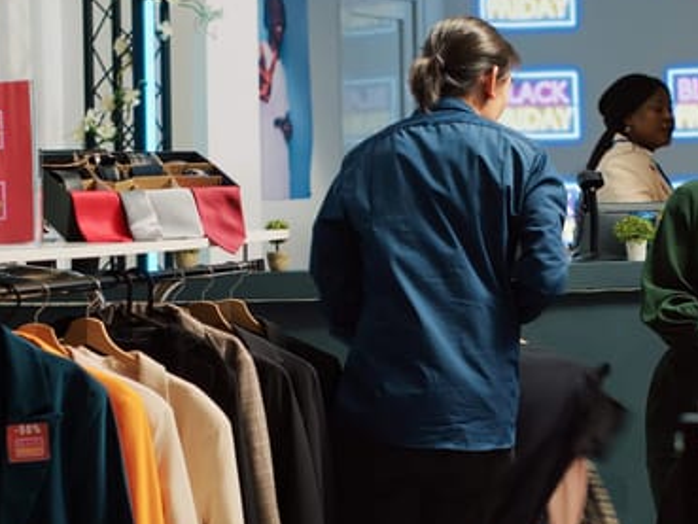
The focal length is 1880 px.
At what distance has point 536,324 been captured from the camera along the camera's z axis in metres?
5.59

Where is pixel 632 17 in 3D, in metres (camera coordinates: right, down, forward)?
(2.03, -1.74, 13.36)

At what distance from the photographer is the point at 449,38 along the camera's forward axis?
3.83 metres

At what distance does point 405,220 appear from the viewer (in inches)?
146

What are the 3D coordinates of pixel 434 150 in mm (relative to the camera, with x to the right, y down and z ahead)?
(168, -220, 3707)

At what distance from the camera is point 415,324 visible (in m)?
3.66

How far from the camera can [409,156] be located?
371 cm

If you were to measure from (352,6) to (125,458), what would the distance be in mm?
9681

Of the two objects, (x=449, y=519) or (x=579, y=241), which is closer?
(x=449, y=519)

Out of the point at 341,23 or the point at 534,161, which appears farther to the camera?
the point at 341,23

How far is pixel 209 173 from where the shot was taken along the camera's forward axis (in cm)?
419

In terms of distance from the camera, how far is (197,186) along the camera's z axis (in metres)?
4.04

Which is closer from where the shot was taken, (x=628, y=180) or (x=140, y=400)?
(x=140, y=400)

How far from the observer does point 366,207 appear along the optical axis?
3737mm

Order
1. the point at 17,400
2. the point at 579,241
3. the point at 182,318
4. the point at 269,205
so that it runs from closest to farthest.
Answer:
the point at 17,400, the point at 182,318, the point at 579,241, the point at 269,205

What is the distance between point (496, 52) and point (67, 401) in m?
1.28

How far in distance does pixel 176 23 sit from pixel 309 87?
10.5 feet

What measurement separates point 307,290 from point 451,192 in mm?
1959

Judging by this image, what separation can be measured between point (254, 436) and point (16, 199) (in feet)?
2.13

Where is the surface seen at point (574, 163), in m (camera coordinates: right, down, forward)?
(1.61, -0.71, 13.44)

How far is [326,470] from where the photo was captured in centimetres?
366

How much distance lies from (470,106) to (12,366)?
3.98 ft

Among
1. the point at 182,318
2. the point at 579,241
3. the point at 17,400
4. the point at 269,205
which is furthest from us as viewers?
the point at 269,205
